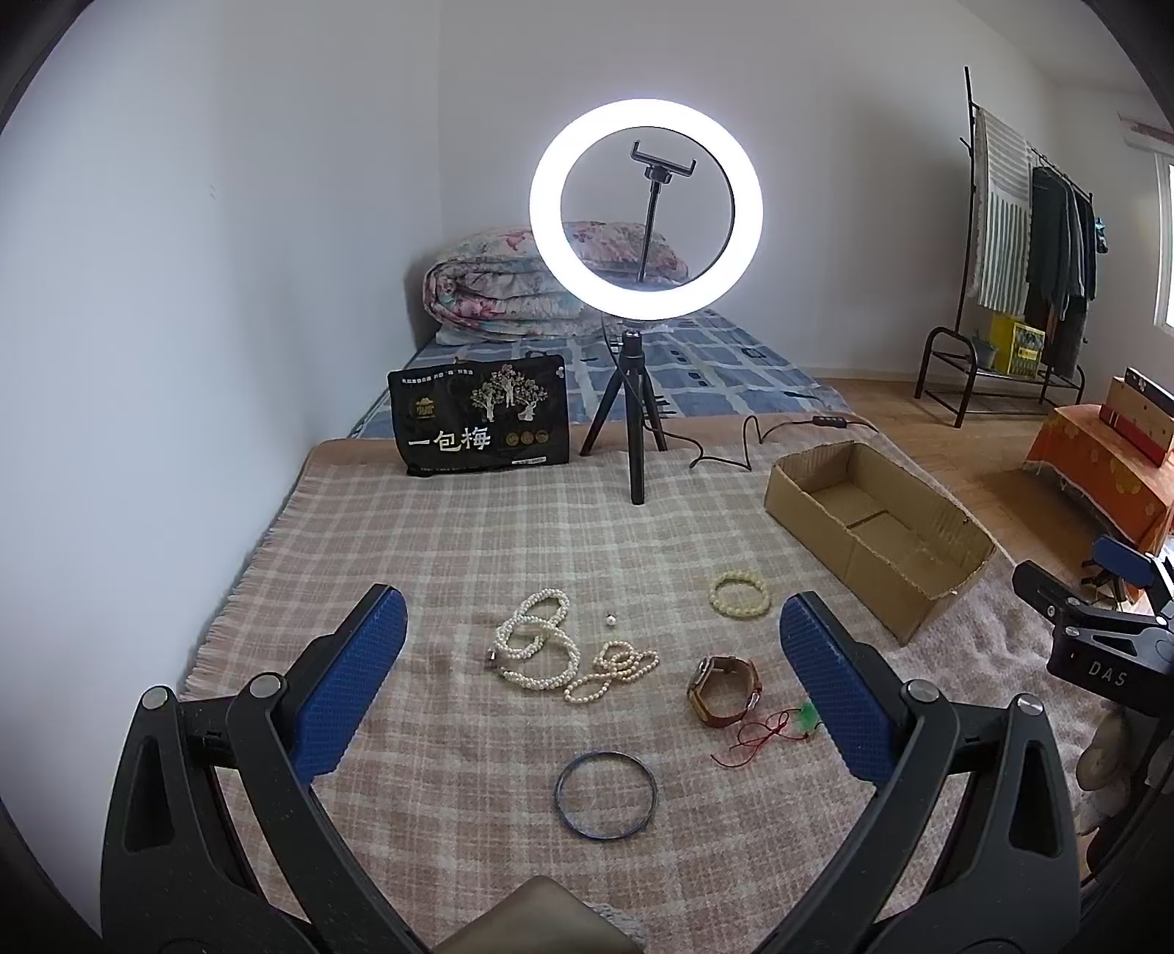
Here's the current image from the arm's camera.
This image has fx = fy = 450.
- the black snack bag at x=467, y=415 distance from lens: 57.7 centimetres
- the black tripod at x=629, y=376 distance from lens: 54.1 centimetres
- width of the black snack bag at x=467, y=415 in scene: 14.4 centimetres
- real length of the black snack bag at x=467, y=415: 23.4 centimetres
